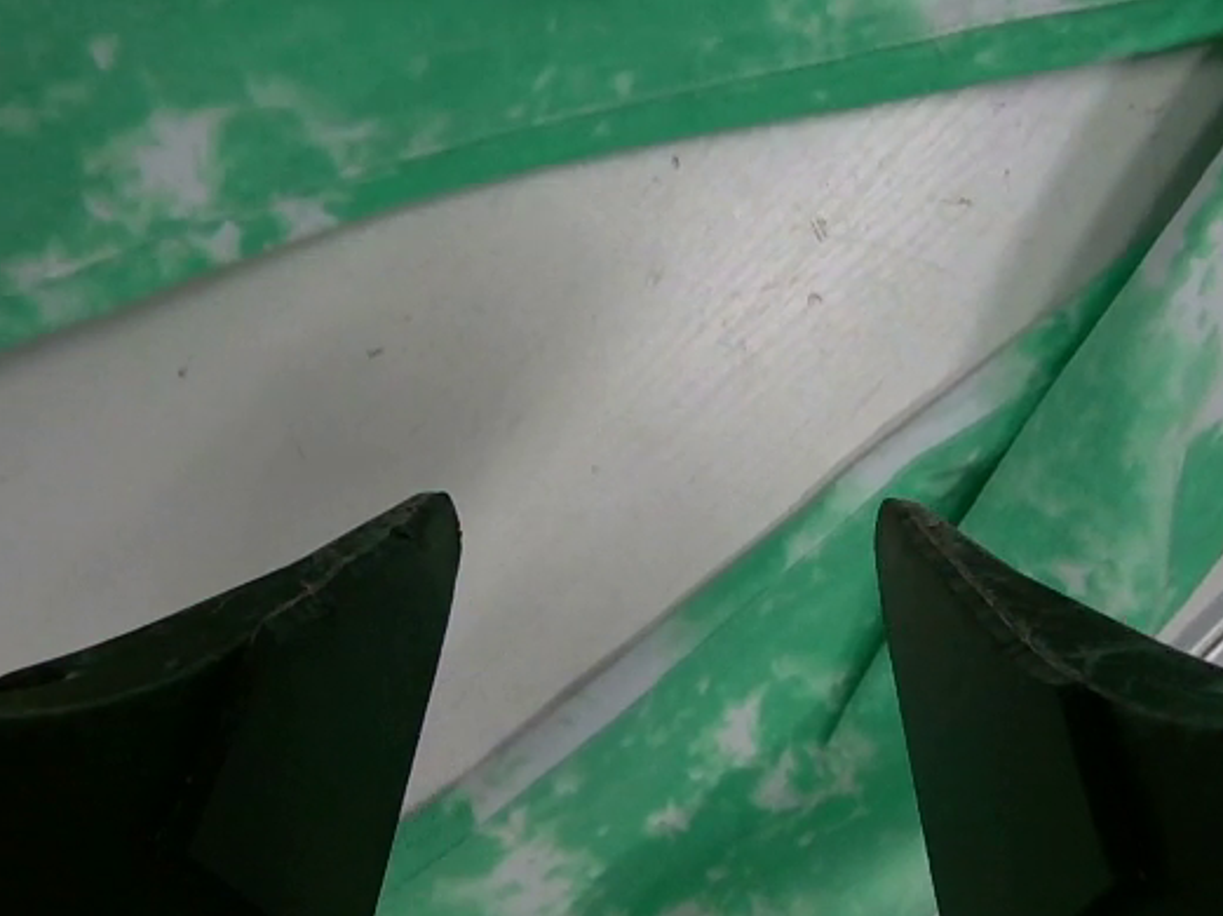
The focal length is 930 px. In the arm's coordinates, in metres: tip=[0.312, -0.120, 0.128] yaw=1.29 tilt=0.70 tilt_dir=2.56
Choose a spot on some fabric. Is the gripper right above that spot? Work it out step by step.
Fabric: pixel (235, 50)
Where the gripper would land: (582, 389)
Gap right in the image ≈ -0.072 m
Gap up in the image ≈ 0.081 m
Image right, in the arm's axes = (cos(yaw), sin(yaw)) = (cos(1.29), sin(1.29)) = (0.277, 0.961)
Image up, in the arm's axes = (-sin(yaw), cos(yaw)) = (-0.961, 0.277)
Move = gap right × image right + gap up × image up = -0.072 × (0.277, 0.961) + 0.081 × (-0.961, 0.277) = (-0.098, -0.047) m
Goal = tip + move = (0.312, -0.120) + (-0.098, -0.047) = (0.214, -0.167) m
Distance to move = √((-0.098)² + (-0.047)²) = 0.109 m
Lined up (within 0.02 m)? 0.109 ≥ 0.02, so no
